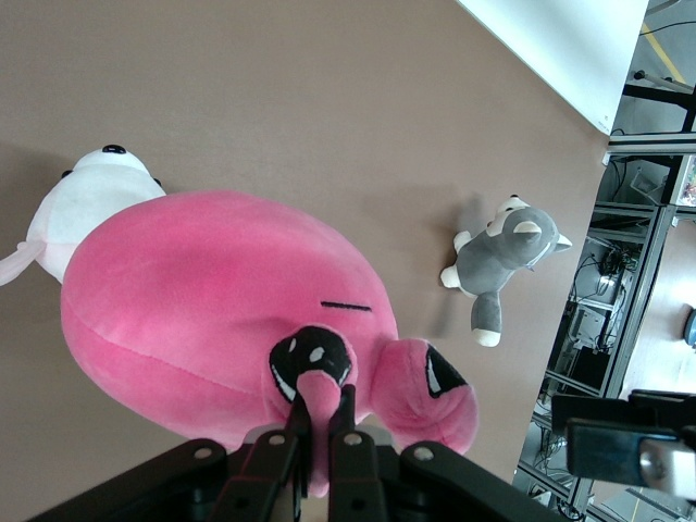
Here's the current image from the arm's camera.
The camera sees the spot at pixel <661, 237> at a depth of 1532 millimeters.
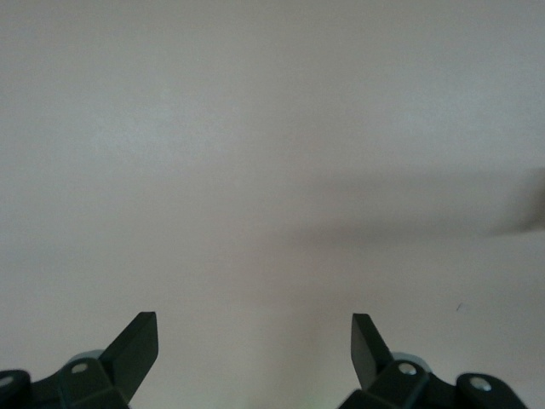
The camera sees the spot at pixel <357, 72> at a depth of 568 millimeters.
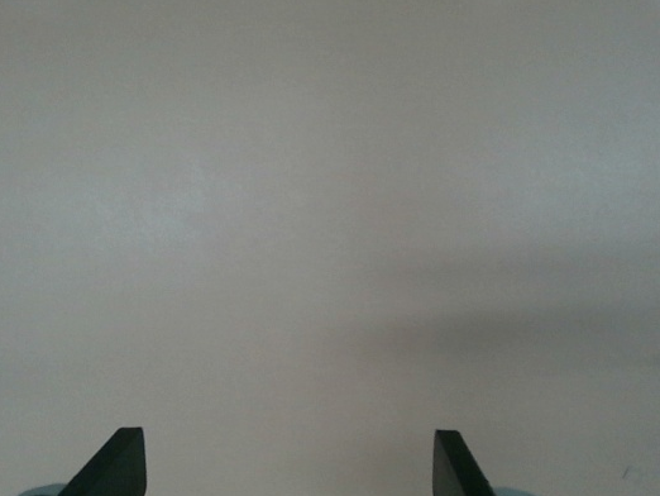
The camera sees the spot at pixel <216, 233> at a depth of 617 millimeters.
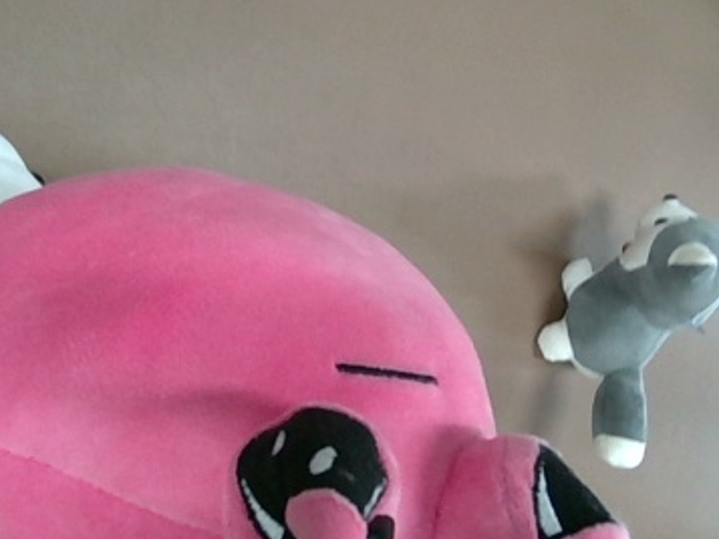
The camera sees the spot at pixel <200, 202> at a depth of 201 millimeters.
